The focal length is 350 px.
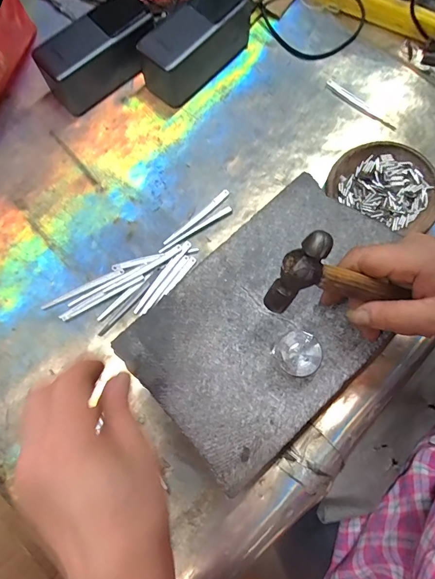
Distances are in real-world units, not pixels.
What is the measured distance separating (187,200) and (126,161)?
0.084m

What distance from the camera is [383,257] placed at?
0.788 ft

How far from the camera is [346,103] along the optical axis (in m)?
0.416

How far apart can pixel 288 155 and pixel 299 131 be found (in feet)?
0.101

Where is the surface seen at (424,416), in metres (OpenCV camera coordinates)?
(0.211, 0.131, 0.355)

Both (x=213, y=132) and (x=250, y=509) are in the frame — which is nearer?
(x=250, y=509)

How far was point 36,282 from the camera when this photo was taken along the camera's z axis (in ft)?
1.175

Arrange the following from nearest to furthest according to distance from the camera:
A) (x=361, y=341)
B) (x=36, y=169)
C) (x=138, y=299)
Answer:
(x=361, y=341) < (x=138, y=299) < (x=36, y=169)

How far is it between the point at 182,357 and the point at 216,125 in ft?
0.894

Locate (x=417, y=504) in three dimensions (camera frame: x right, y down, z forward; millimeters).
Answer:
(178, 192, 303)

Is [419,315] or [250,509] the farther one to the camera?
[250,509]

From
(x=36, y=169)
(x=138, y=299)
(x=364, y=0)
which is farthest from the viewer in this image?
(x=364, y=0)

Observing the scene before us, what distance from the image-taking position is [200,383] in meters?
0.275

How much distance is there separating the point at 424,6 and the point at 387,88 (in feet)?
0.363

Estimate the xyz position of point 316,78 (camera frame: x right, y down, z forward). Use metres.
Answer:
(0.113, -0.240, 0.426)

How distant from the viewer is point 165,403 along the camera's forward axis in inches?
10.65

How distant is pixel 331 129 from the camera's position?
0.408m

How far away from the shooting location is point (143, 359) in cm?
28.0

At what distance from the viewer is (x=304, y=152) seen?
0.400m

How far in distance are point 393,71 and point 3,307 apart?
501 millimetres

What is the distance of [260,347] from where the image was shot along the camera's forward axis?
0.930 ft

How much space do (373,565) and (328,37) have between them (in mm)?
564

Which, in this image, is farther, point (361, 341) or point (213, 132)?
point (213, 132)
